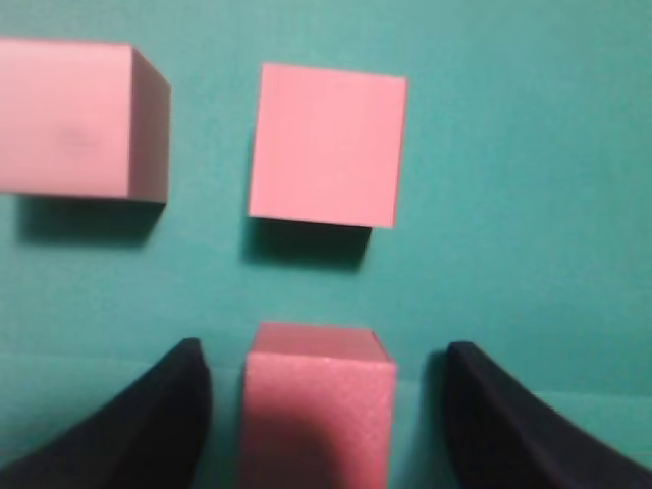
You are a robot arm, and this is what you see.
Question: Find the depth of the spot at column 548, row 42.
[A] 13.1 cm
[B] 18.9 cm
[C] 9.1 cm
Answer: A

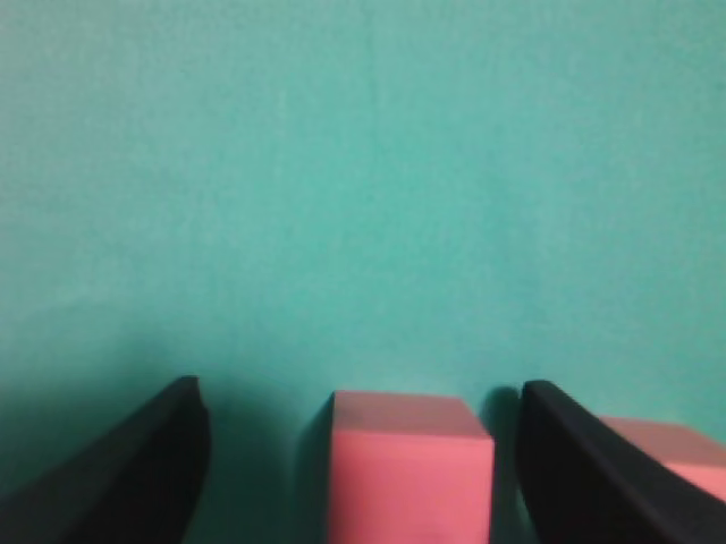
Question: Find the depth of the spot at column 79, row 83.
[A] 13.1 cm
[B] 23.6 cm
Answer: A

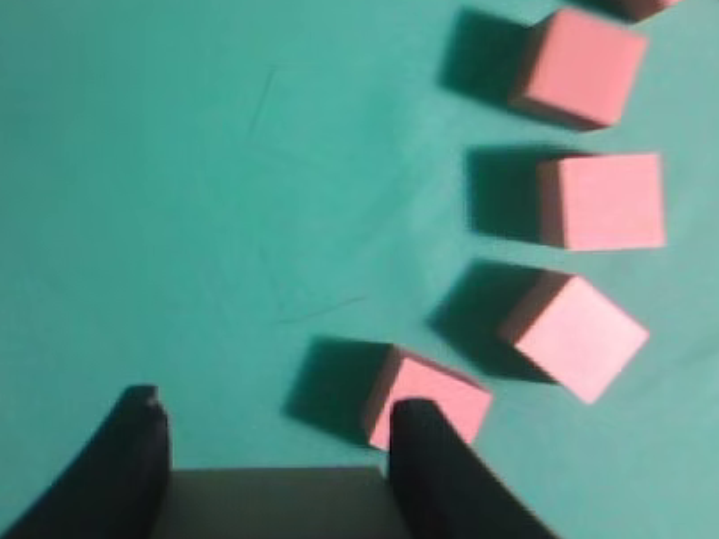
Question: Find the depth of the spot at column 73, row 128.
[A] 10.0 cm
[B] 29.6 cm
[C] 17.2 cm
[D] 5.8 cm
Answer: B

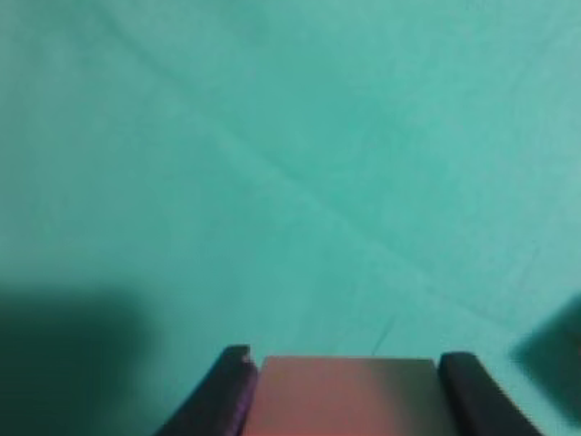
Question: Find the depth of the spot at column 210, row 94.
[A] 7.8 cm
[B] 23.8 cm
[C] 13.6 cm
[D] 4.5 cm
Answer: B

